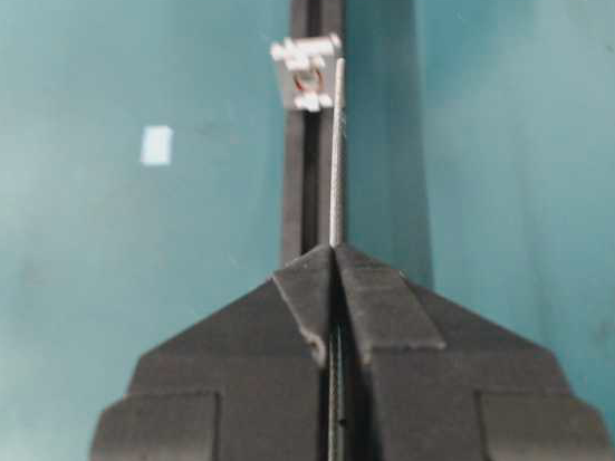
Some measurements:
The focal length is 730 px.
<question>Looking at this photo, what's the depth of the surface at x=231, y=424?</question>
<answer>Approximately 7 cm</answer>
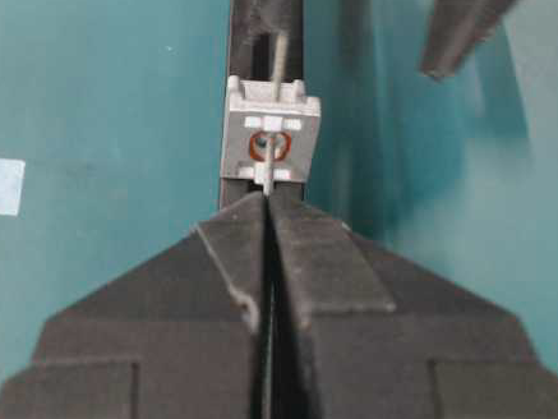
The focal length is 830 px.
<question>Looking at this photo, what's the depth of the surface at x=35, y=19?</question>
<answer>Approximately 26 cm</answer>
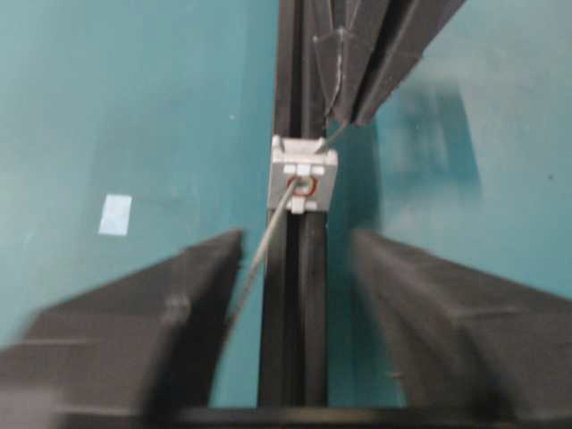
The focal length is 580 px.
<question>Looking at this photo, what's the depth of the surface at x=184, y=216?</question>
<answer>Approximately 23 cm</answer>
